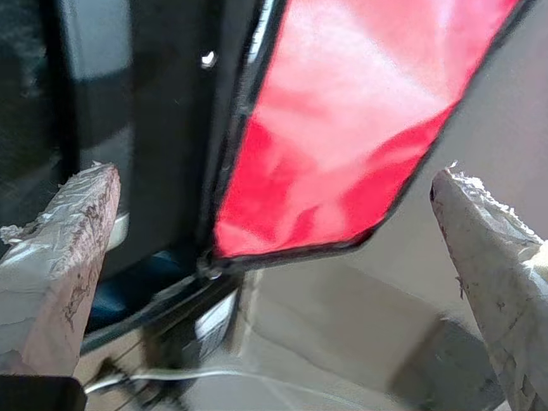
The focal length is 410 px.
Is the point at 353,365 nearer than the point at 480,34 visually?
No

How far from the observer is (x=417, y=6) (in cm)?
26.7

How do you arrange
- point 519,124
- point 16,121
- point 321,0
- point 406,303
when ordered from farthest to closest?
point 406,303, point 519,124, point 321,0, point 16,121

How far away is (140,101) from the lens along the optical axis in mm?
212

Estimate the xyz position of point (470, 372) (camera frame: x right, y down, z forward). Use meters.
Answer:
(0.215, 0.184, 0.462)

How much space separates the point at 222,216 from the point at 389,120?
0.148m

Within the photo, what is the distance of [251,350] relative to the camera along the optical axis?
30.24 inches

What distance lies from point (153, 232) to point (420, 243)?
0.284 m

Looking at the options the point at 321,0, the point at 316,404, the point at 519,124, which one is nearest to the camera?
the point at 321,0

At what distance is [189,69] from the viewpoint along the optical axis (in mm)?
229

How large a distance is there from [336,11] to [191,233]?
18.6 cm

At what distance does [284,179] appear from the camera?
316 mm

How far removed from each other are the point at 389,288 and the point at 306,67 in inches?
12.24

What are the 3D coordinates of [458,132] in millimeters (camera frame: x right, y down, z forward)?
(160, -63, 368)

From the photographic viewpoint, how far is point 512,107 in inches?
13.13

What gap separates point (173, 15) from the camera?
0.662 feet

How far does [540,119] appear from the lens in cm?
32.5

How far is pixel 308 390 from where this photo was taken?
27.45 inches

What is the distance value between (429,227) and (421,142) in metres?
0.111

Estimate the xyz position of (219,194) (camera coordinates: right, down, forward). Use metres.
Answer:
(-0.040, -0.008, 0.300)

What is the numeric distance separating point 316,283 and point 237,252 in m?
0.253

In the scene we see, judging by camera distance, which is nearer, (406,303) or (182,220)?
(182,220)

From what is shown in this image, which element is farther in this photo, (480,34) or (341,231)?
(341,231)
